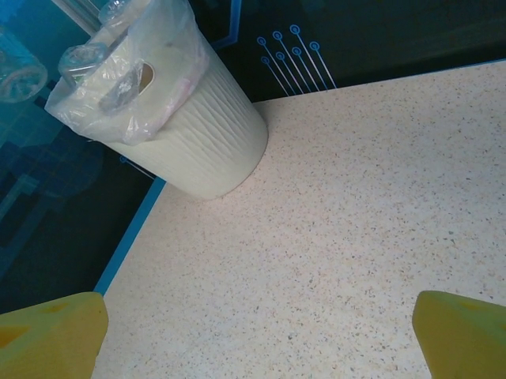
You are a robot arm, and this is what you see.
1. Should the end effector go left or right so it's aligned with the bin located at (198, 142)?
left
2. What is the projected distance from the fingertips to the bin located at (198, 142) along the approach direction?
15.9 inches
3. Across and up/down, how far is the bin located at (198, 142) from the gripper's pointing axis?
3.6 inches left / 2.9 inches down
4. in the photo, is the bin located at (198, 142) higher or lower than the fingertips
higher
